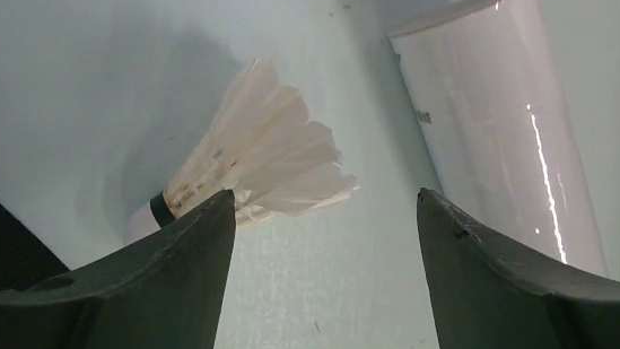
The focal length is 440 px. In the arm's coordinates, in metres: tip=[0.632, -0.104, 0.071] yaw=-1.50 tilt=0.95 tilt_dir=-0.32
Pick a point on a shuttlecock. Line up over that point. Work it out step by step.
Shuttlecock: at (262, 150)
Going straight down, the gripper lands at: (285, 189)
Error right in the picture ≈ -0.008 m
Error up in the picture ≈ 0.017 m
Picture right, in the arm's axes = (cos(yaw), sin(yaw)) = (cos(-1.50), sin(-1.50)) = (0.071, -0.997)
Picture up, in the arm's axes = (-sin(yaw), cos(yaw)) = (0.997, 0.071)
Move = error right × picture right + error up × picture up = -0.008 × (0.071, -0.997) + 0.017 × (0.997, 0.071) = (0.016, 0.009) m
Goal = tip + move = (0.632, -0.104) + (0.016, 0.009) = (0.648, -0.095) m
Length of the move = √(0.016² + 0.009²) = 0.018 m
Lined up to begin with (within 0.02 m)? 0.018 < 0.02, so yes
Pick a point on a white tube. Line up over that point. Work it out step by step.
White tube: at (478, 68)
Going straight down, the gripper lands at: (285, 189)
Error right in the picture ≈ 0.070 m
Error up in the picture ≈ 0.048 m
Picture right, in the arm's axes = (cos(yaw), sin(yaw)) = (cos(-1.50), sin(-1.50)) = (0.071, -0.997)
Picture up, in the arm's axes = (-sin(yaw), cos(yaw)) = (0.997, 0.071)
Move = error right × picture right + error up × picture up = 0.070 × (0.071, -0.997) + 0.048 × (0.997, 0.071) = (0.053, -0.066) m
Goal = tip + move = (0.632, -0.104) + (0.053, -0.066) = (0.685, -0.170) m
Length of the move = √(0.053² + (-0.066)²) = 0.085 m
Lined up to begin with (within 0.02 m)? 0.085 ≥ 0.02, so no
